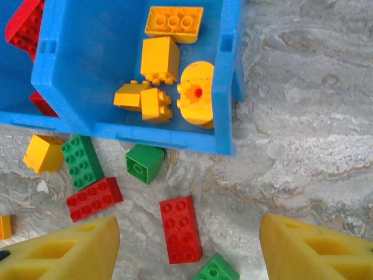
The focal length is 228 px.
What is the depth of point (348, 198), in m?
0.205
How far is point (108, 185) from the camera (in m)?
0.263
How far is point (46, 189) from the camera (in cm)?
31.4
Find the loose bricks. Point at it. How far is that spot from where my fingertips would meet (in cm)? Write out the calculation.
Where the fingertips would meet: pixel (190, 226), depth ≈ 9.3 cm
Loose bricks: pixel (180, 228), depth ≈ 23.1 cm
Forward = object depth − fingertip depth = 23.1 − 9.3 = 13.8 cm
Right of the fingertips ≈ -0.8 cm
Down from the fingertips ≈ 5.4 cm
Distance = √(forward² + right² + down²) = √(13.8² + (-0.8)² + 5.4²) = 14.8 cm
